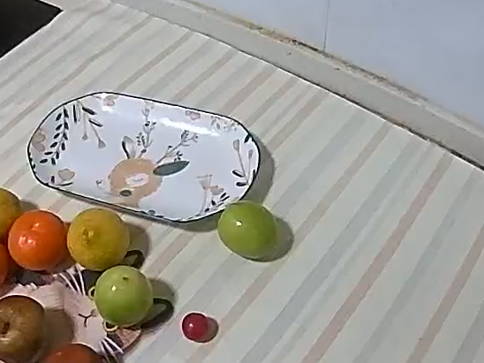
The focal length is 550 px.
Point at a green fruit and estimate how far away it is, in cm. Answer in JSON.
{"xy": [246, 229], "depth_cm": 51.7}
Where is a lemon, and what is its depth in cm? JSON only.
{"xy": [100, 241], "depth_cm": 50.3}
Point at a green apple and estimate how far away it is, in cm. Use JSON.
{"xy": [124, 301], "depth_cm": 47.8}
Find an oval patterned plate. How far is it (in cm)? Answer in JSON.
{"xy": [129, 154], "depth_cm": 62.2}
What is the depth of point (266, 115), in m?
0.659
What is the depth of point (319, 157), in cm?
62.1
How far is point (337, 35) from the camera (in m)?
0.623
